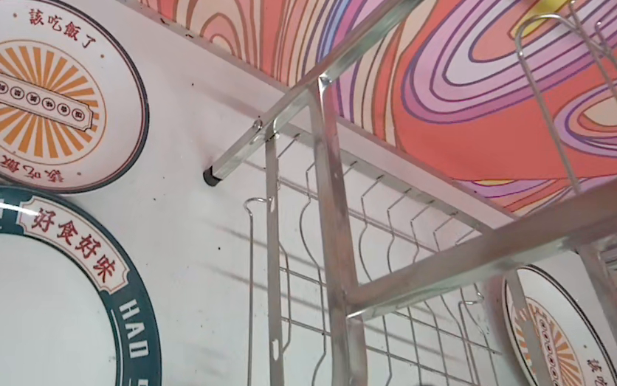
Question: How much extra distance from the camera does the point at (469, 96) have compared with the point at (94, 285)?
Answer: It's 367 mm deeper.

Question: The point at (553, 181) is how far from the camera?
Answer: Approximately 840 mm.

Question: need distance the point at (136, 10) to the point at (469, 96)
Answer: The distance is about 423 mm.

